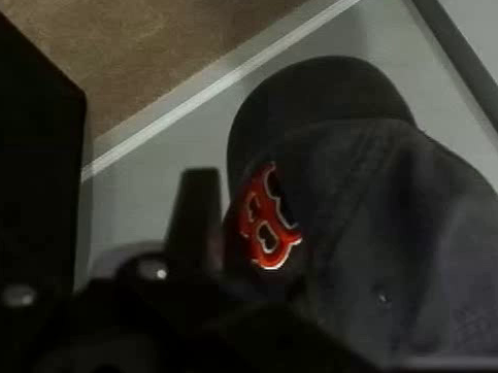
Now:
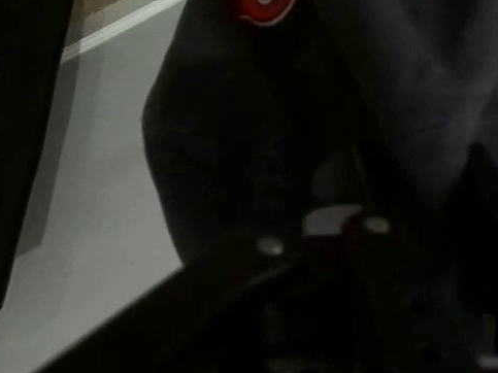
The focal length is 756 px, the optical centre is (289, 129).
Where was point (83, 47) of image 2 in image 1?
[95, 169]
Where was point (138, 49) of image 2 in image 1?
[147, 168]
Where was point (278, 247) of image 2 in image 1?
on the gripper
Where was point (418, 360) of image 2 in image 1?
on the gripper
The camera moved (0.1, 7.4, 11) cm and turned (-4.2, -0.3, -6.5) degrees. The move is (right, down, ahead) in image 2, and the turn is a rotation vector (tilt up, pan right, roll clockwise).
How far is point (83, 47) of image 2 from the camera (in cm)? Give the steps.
Match in image 1: (95, 169)
Lens distortion: small
With the camera's turn undone = (95, 169) rotated by (4.2, 0.3, 6.5) degrees = (99, 92)
Disparity in y = 92 - 47 = 45 px
Pixels from centre = 92 - 129 = -37 px
Depth = (focal length * move down - pixels from centre * move ahead) / disparity = (756 * 7.4 - (-37) * 11) / 45 = (5594.4 - (-407)) / 45 = 6001.4 / 45 = 133.4 cm
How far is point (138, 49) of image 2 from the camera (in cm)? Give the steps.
Match in image 1: (147, 168)
Lens distortion: small
With the camera's turn undone = (147, 168) rotated by (4.2, 0.3, 6.5) degrees = (151, 97)
Disparity in y = 97 - 49 = 48 px
Pixels from centre = 97 - 129 = -32 px
Depth = (focal length * move down - pixels from centre * move ahead) / disparity = (756 * 7.4 - (-32) * 11) / 48 = (5594.4 - (-352)) / 48 = 5946.4 / 48 = 123.9 cm
